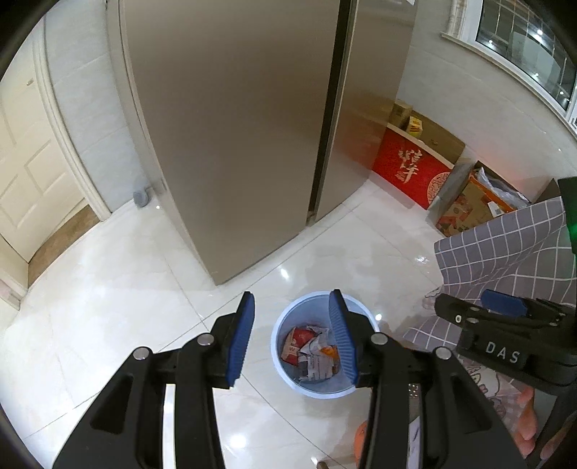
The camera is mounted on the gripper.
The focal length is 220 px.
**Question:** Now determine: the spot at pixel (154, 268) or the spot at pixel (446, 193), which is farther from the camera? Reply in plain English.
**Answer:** The spot at pixel (446, 193) lies farther out.

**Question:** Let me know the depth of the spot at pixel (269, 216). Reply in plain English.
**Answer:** 66.9 cm from the camera.

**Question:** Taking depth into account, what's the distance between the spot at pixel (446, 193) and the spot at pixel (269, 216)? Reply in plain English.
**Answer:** 111.4 cm

